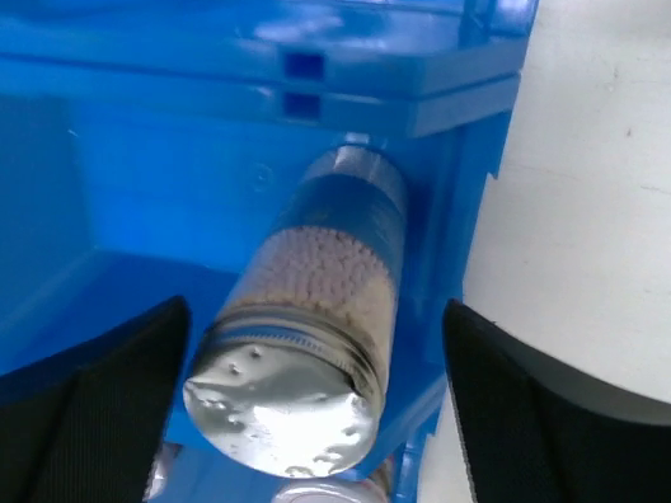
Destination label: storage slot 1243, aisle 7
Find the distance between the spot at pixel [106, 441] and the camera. 9.7 cm from the camera.
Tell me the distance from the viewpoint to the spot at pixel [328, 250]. Somewhere near 16.6 cm.
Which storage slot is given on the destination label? The storage slot is 1243.
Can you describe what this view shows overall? A blue plastic bin sits on a pale surface, with a cylindrical container lying inside it that has a shiny silver lid and a pale, speckled section with a blue band. Parts of other silvery round objects show at the bottom edge. Two dark gripper fingers reach in from the lower left and lower right.
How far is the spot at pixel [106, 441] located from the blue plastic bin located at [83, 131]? approx 22.9 cm
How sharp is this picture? It is somewhat soft and blurry, especially around the dark shapes in the lower corners.
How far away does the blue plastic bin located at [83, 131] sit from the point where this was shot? Close to 27.7 cm.
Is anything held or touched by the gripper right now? The fingers are on either side of a silver-lidded container, but it isn't clear that they are touching it.
